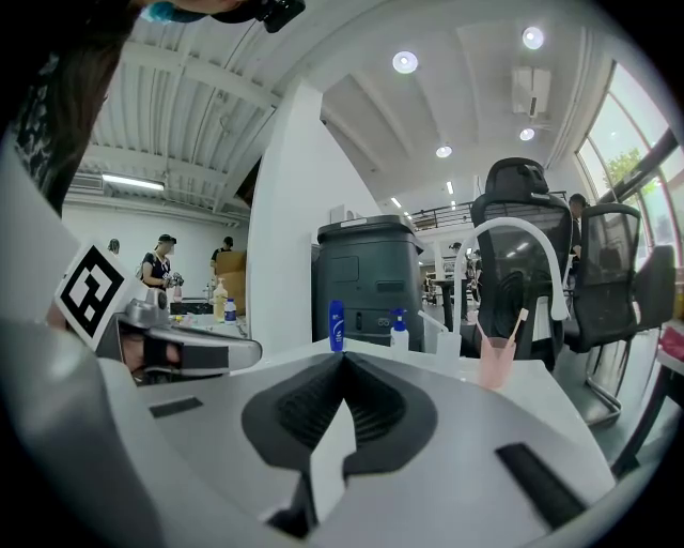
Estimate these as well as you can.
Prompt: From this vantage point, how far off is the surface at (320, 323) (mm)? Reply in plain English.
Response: The surface at (320, 323) has a depth from the camera of 846 mm.

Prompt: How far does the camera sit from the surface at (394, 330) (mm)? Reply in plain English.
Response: Measured from the camera, the surface at (394, 330) is 397 mm away.

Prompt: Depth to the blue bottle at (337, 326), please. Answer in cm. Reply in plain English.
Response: The distance between the lens and the blue bottle at (337, 326) is 54.8 cm.

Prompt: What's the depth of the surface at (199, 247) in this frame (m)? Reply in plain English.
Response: From where the picture was taken, the surface at (199, 247) is about 3.076 m away.

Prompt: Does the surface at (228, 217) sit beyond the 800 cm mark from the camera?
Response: no

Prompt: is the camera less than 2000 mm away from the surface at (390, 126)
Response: no

